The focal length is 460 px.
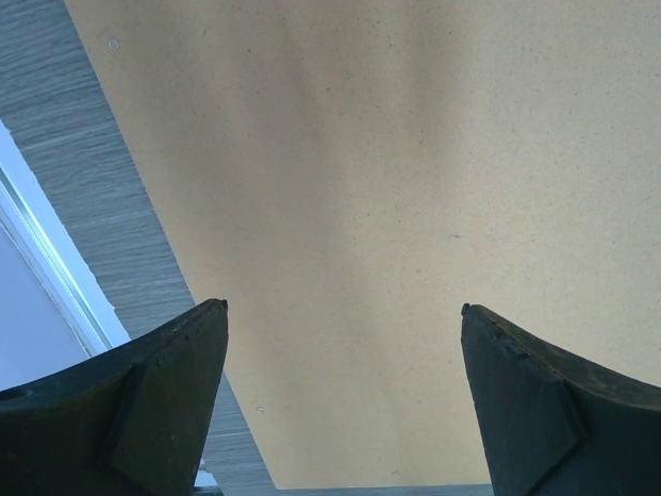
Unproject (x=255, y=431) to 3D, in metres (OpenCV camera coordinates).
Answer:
(-0.053, 0.130, 0.326)

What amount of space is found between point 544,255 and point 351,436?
181 millimetres

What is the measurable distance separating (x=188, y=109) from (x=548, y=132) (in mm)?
164

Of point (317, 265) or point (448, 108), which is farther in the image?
point (317, 265)

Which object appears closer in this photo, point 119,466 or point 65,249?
point 119,466

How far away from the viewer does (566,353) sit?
96 mm

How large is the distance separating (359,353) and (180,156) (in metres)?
0.149

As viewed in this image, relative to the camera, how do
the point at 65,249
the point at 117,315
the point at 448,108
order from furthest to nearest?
the point at 117,315 → the point at 65,249 → the point at 448,108

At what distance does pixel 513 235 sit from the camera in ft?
0.738

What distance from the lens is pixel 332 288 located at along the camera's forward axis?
0.840 ft

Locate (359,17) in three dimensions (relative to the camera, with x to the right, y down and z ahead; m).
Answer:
(0.012, -0.094, 0.187)

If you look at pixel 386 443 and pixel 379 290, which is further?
pixel 386 443

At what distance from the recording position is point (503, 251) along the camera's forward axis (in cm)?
23.0

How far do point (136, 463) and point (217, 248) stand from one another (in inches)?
6.82

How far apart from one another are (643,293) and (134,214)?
0.893 feet

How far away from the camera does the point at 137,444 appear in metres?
0.088

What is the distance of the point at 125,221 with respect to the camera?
0.256 meters

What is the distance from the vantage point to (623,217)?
0.696 feet

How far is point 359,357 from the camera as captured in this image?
27.8 centimetres

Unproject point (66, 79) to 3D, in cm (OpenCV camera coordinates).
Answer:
(-12.4, -7.9, 22.0)

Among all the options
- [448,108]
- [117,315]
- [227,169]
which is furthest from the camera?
[117,315]

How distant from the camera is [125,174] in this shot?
9.50 inches

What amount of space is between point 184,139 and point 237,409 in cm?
19.0
